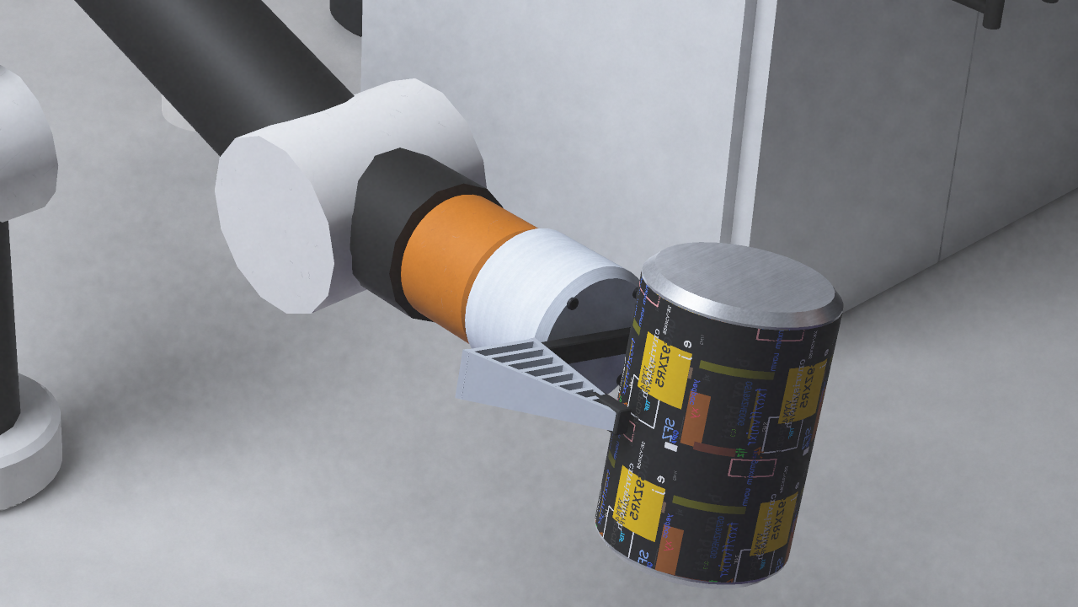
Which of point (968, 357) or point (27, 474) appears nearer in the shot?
point (27, 474)

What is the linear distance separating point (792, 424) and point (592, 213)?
0.674 meters

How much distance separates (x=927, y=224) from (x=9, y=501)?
2.023 ft

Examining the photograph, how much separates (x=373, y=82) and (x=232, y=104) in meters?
0.602

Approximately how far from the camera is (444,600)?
4.389 feet

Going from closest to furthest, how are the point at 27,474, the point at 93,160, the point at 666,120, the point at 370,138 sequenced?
the point at 370,138 < the point at 27,474 < the point at 666,120 < the point at 93,160

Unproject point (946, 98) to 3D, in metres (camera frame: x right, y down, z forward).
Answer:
(0.255, -0.128, 1.583)

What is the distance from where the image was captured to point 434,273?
39.75 inches

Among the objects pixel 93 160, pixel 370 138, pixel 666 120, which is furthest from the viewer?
pixel 93 160

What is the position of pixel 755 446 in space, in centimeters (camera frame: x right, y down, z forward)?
(7.7, 5.1, 89.9)

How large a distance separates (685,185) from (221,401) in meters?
0.302

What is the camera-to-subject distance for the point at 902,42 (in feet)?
4.985

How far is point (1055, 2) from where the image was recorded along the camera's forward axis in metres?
1.632

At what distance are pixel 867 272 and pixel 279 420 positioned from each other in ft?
1.288

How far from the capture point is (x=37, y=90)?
1.805 meters

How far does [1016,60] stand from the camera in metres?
1.627

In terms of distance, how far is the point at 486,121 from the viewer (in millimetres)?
1611

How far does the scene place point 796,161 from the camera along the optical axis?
4.888ft

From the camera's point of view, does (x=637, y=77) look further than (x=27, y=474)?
Yes

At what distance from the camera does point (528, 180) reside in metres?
1.601

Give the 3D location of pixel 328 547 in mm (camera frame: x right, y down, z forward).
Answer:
(-114, 132, 1371)

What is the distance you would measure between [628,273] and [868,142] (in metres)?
0.589

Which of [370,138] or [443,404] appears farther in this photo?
[443,404]
